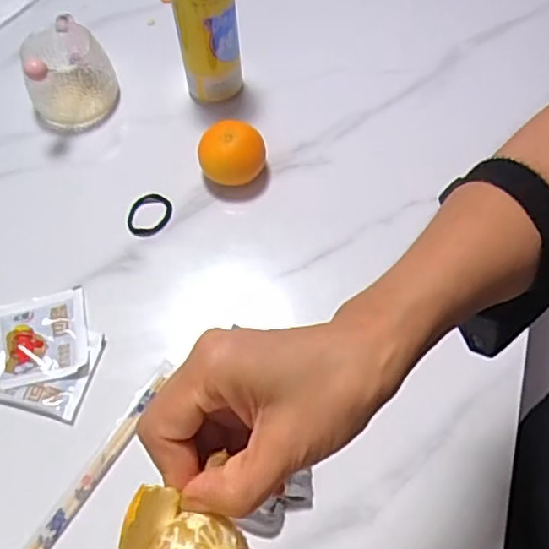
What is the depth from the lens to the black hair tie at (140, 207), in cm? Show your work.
Edges: (127, 215), (172, 215)
Physical size across the line of sight ≈ 4.7 cm
Size in the image = 172 − 127 = 45 px
Focal length ≈ 600 px
Distance from the camera = focal length × physical size / size in the image = 600 × 4.7 / 45 = 62.7 cm
